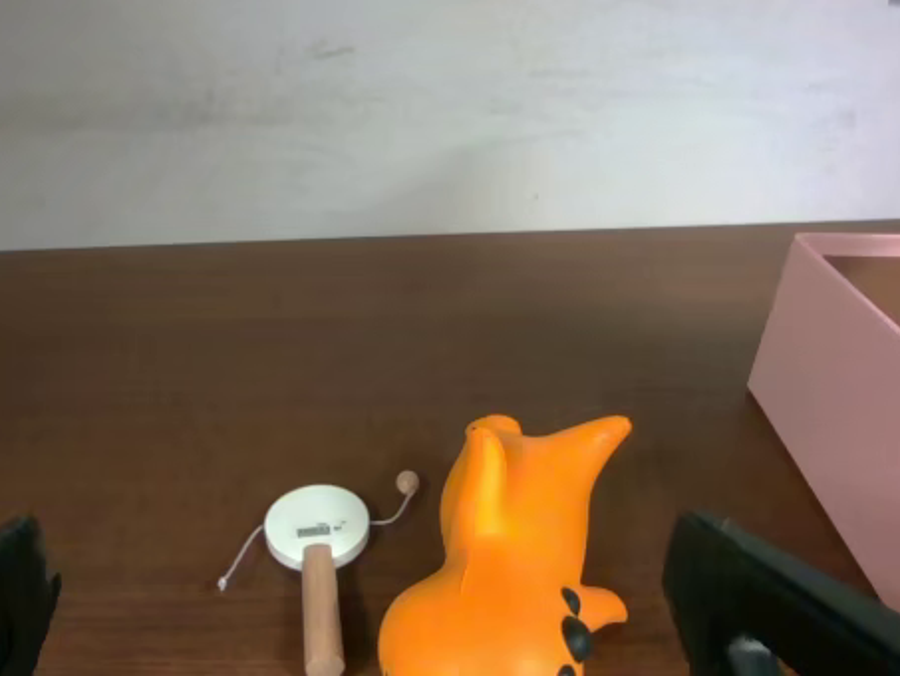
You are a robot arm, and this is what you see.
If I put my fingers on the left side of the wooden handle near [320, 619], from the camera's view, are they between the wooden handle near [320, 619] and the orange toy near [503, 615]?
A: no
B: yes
A
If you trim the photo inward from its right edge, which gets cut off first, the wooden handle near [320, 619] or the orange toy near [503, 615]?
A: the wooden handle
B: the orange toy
B
